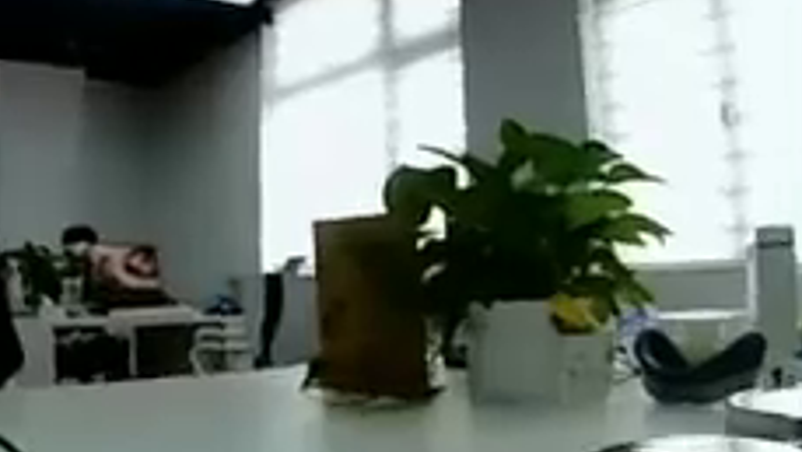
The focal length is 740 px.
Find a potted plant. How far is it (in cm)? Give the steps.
Location: (523, 271)
Endpoints: (430, 306), (651, 218)
Apparent span = √((651 − 430)² + (306 − 218)²) = 238 px
Real span ≈ 30.8 cm
Depth = focal length × real span ÷ apparent span = 740 × 30.8 ÷ 238 = 95.8 cm
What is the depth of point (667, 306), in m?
2.467
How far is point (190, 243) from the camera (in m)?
5.107
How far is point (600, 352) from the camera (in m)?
0.881
